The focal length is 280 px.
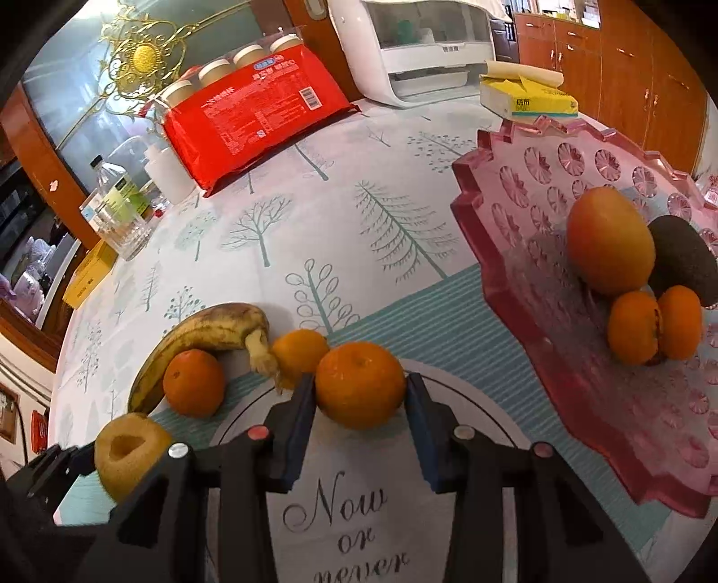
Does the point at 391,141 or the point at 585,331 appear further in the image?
the point at 391,141

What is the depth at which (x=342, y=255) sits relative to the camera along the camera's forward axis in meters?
0.202

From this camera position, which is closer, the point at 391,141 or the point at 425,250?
the point at 425,250

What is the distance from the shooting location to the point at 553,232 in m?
0.144

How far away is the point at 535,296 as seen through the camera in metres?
0.104

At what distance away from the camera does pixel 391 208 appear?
219 mm

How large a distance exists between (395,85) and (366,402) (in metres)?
0.448

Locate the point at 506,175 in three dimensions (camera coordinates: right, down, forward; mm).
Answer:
(91, -82, 137)

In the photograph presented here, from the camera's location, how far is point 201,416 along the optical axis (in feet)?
0.468

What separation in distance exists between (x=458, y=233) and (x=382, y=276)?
0.066 meters

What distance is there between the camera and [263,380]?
162mm

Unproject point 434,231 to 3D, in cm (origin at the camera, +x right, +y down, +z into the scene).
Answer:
(5.5, -5.7, 19.3)

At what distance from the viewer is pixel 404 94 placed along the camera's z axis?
0.342 metres

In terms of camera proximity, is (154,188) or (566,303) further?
(154,188)

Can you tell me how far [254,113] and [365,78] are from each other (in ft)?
0.666

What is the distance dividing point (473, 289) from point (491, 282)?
0.082 metres

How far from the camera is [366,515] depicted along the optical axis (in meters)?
0.106

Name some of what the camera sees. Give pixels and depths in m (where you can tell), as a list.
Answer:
- gilt ornament [143, 56]
- pink plastic fruit tray [560, 189]: 0.149 m
- white countertop appliance [417, 54]
- tissue box [525, 101]: 0.238 m
